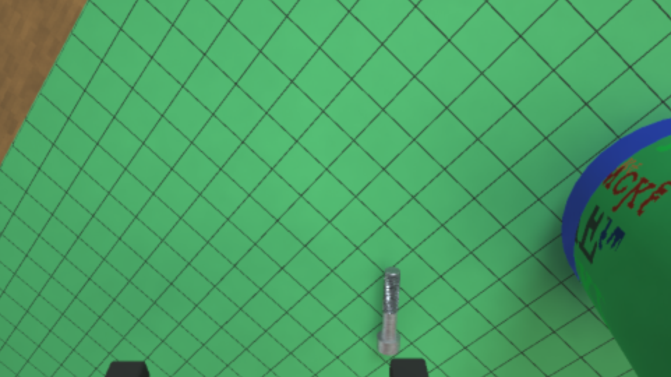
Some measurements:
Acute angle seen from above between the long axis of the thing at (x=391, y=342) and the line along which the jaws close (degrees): 90°
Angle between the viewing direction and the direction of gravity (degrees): 21°
